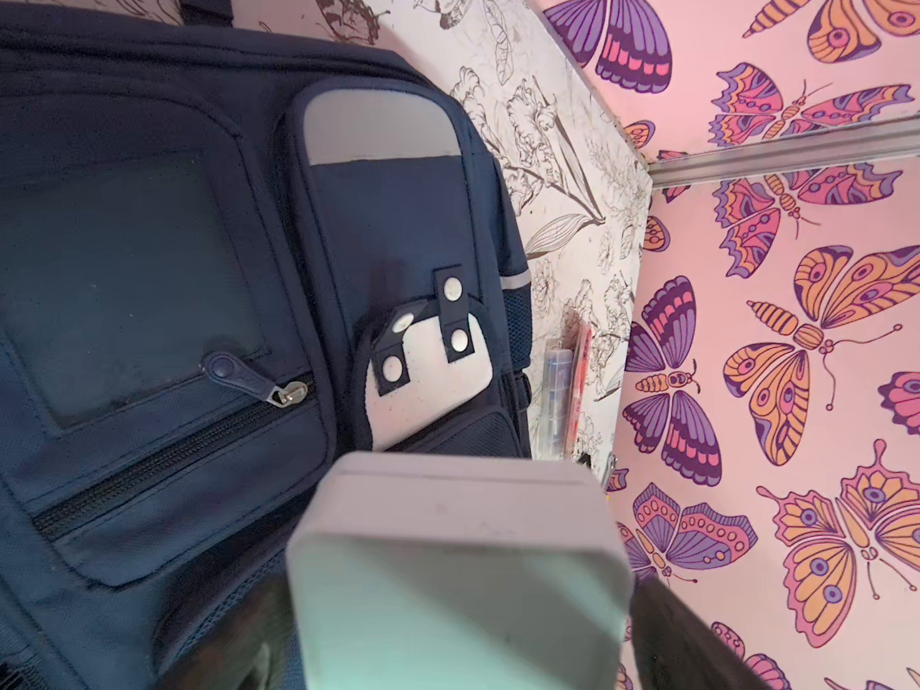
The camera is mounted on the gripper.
Operator: What forward distance along the tool axis separates the fingertips from the bag at 205,270? Give it in centimetres.
Robot: 11.7
Operator: does the gripper need to shift right to line up with the zip at 96,500
Return a boolean.
Robot: False
Operator: For alignment with the bag at 205,270, would you move the gripper left or right?
Robot: left
Operator: Along the gripper's forward direction, how far do the fingertips have left to the zip at 96,500? Give it in centimetres.
Robot: 5.9
